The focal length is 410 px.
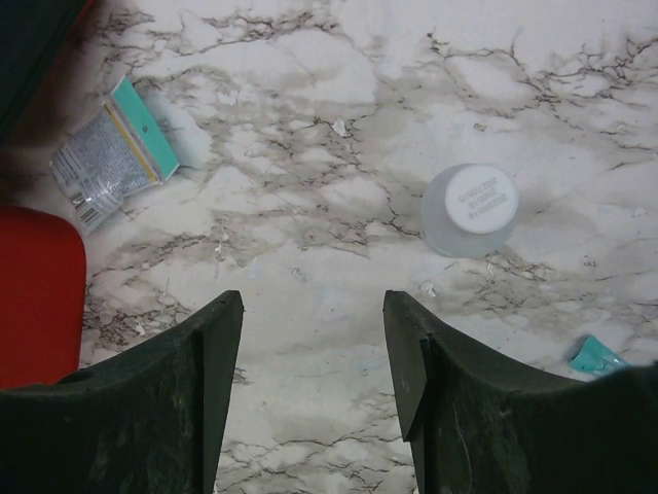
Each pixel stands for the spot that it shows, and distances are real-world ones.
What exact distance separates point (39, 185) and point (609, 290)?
41.3cm

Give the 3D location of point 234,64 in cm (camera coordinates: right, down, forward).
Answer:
(-6.9, -13.3, 29.0)

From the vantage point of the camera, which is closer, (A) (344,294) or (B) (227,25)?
(A) (344,294)

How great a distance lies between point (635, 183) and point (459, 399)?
24.2cm

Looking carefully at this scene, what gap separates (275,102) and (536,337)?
0.757 feet

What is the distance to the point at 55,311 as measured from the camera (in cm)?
28.3

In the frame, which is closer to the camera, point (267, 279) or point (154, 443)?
point (154, 443)

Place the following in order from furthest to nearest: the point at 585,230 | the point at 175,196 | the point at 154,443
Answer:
the point at 175,196, the point at 585,230, the point at 154,443

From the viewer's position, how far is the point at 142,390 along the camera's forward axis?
69 mm

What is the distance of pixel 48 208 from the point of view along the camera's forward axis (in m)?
0.315

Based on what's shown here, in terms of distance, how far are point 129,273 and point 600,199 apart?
0.323 m

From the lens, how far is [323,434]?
0.886 feet

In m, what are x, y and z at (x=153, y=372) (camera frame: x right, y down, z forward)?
(-0.034, 0.024, 0.077)

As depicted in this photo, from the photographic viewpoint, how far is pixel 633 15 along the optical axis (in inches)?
9.55

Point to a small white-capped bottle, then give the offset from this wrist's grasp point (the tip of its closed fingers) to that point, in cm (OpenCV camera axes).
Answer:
(472, 210), offset (6.3, -3.4, 1.3)

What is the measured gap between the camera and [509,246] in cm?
25.2

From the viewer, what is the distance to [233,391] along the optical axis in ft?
0.927

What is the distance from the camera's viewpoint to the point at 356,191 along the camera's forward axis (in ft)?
0.888
